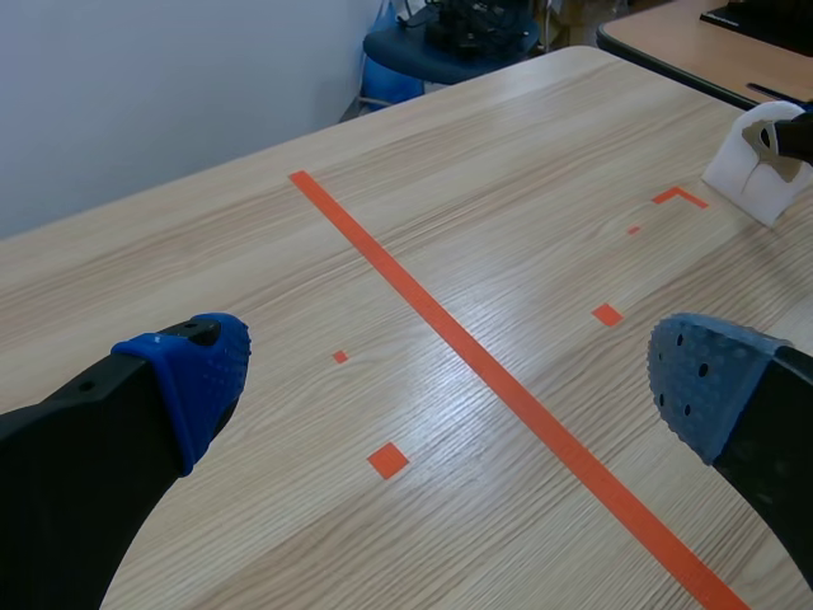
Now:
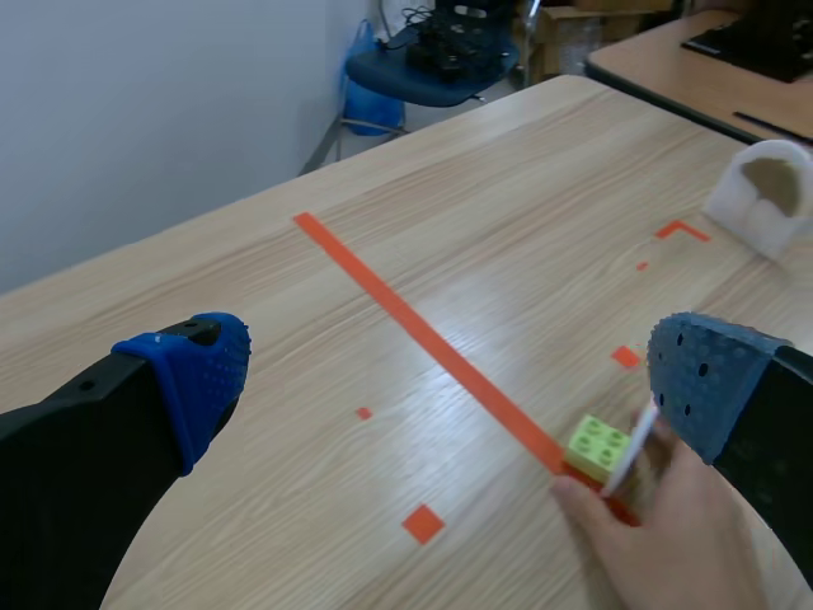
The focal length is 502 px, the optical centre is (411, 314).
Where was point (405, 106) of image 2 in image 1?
[425, 85]
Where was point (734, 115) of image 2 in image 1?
[749, 86]
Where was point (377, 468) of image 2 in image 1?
[349, 407]
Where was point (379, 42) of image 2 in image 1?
[399, 20]
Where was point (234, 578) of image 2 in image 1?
[202, 500]
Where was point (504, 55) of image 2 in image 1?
[525, 34]
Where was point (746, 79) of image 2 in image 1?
[765, 51]
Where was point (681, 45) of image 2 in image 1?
[700, 17]
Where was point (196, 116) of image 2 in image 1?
[211, 87]
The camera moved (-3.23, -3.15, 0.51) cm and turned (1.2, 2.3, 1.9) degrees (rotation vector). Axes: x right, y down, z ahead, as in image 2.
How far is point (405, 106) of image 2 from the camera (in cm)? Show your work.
In image 1: (425, 85)
Lens distortion: small
Without the rotation = (425, 85) rotated by (-1.2, -2.3, -1.9) degrees = (397, 98)
Parallax in x = 397 - 405 = -8 px, too small to triangulate
Depth ≈ 213.3 cm
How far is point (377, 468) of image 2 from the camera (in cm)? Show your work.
In image 1: (349, 407)
Lens distortion: small
Without the rotation = (349, 407) rotated by (-1.2, -2.3, -1.9) degrees = (331, 421)
Parallax in y = 421 - 468 = -47 px
Pixels from centre = 421 - 314 = 107 px
Depth = (focal length × move down - pixels from centre × move ahead) / parallax = (502 × (-3.15) - 107 × 0.51) / (-47) = (-1581.3 - 54.57) / (-47) = -1635.87 / (-47) = 34.8 cm
